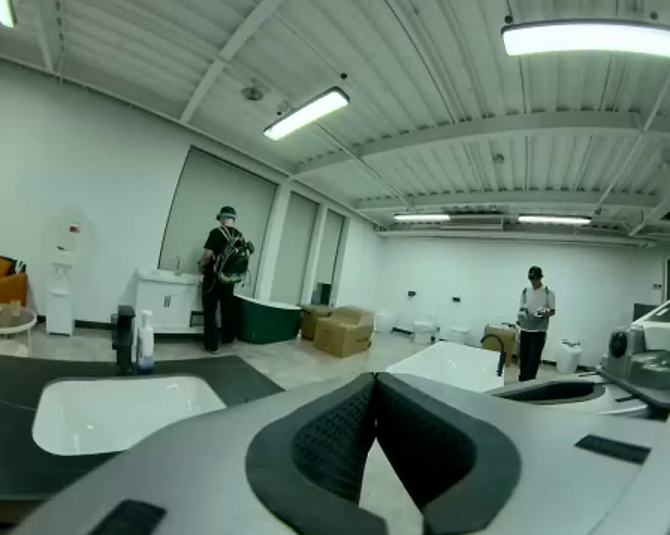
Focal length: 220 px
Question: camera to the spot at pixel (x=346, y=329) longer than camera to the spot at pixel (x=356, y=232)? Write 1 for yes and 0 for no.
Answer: 0

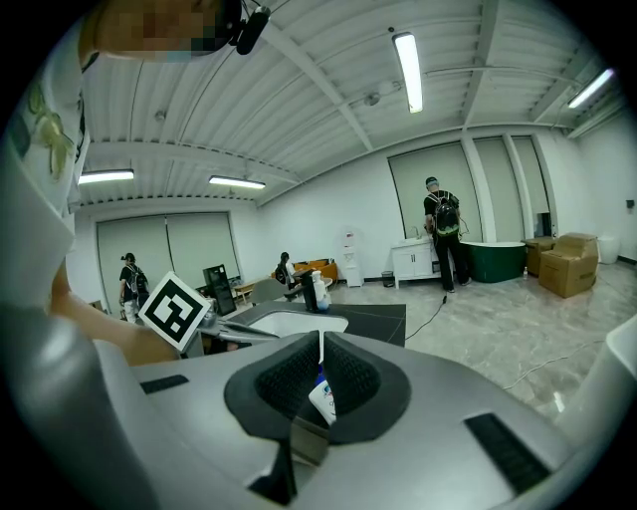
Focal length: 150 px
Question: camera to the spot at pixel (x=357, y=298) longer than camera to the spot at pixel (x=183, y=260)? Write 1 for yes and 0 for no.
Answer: 0

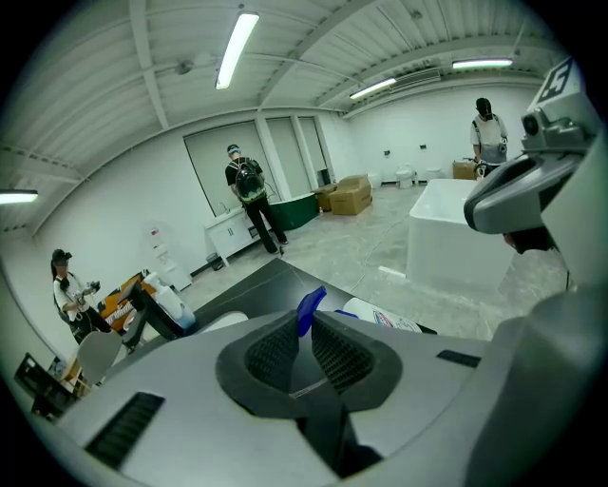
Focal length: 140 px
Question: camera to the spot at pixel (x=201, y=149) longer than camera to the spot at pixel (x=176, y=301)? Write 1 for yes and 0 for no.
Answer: 1

